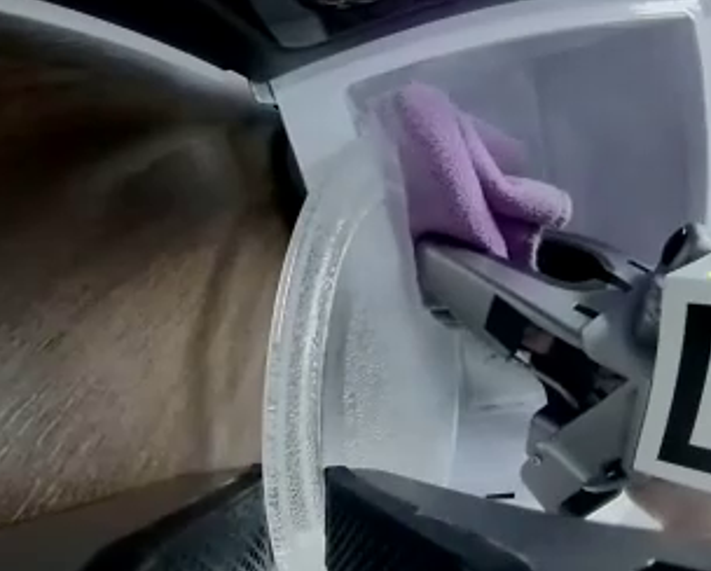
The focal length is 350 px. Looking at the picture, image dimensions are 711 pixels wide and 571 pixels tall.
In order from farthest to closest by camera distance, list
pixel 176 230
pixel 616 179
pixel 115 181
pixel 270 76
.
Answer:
pixel 616 179, pixel 270 76, pixel 176 230, pixel 115 181

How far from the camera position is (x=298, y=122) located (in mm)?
160

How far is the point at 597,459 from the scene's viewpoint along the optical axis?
0.12 meters

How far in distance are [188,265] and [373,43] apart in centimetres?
12.0

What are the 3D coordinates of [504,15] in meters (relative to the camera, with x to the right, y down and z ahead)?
(0.066, -0.113, 0.127)

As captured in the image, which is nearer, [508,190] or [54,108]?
[54,108]

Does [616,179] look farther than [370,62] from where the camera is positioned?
Yes

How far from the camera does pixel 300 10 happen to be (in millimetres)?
90

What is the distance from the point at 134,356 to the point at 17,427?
0.112 ft

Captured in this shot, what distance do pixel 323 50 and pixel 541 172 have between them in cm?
34.5

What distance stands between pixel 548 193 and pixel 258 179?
0.467 ft

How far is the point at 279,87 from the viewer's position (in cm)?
15.3

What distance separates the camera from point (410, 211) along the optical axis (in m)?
0.18

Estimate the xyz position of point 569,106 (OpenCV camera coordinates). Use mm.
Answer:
(214, -174, 310)

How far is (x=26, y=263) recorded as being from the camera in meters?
0.05

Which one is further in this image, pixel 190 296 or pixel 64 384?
pixel 190 296

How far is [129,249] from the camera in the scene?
3.21 inches

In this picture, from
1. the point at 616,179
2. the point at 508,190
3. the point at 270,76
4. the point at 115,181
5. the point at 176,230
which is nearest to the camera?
the point at 115,181

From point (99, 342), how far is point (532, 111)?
43.6cm

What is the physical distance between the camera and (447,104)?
160mm

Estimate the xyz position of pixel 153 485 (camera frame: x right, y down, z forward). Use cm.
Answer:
(-4.8, 4.9, 7.0)

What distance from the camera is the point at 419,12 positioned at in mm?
113

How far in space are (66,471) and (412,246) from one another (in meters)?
0.17
